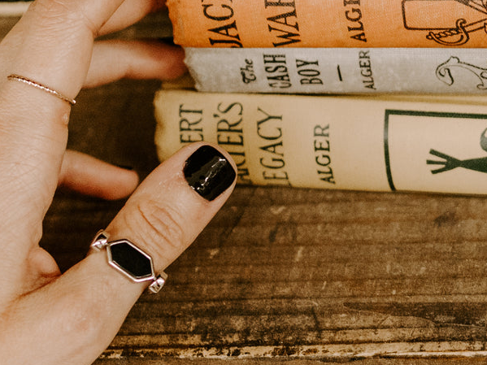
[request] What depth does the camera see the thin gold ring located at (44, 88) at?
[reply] approximately 475 millimetres
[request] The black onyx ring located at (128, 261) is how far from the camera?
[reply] approximately 469 millimetres
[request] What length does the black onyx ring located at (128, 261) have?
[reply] approximately 21 millimetres
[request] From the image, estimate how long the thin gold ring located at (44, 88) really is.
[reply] approximately 19 millimetres
